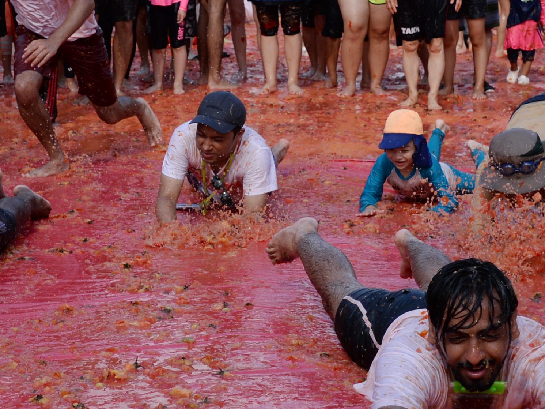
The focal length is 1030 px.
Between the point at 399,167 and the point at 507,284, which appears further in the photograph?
the point at 399,167

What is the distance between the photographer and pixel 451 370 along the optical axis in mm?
3449

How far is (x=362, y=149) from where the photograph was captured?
8.15 m

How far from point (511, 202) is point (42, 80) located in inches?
141

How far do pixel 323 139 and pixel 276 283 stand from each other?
129 inches

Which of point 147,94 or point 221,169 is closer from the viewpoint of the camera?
point 221,169

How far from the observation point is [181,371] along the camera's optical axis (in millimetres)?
4237

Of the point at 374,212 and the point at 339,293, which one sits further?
the point at 374,212

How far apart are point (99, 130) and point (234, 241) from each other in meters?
3.32

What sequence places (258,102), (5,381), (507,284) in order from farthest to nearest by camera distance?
(258,102), (5,381), (507,284)

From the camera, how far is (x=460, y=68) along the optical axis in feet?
39.8

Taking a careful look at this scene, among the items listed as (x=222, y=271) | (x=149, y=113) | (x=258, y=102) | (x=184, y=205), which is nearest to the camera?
(x=222, y=271)

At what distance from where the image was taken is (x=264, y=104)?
9.74 m

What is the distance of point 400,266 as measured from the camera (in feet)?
17.8

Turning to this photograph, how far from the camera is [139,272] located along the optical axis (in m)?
5.46

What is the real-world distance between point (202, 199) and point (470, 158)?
7.66 ft

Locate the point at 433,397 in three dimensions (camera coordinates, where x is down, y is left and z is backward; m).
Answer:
(0.64, -0.53, -3.44)

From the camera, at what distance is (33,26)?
7.56m

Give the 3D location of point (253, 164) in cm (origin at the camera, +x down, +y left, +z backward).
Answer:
(-23, 11, -607)

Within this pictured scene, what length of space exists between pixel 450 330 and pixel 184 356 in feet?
4.82

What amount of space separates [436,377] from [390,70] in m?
8.77

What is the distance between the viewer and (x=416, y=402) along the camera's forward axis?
10.8 ft

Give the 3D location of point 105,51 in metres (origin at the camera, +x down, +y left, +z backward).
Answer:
(-1.14, 1.24, -7.62)
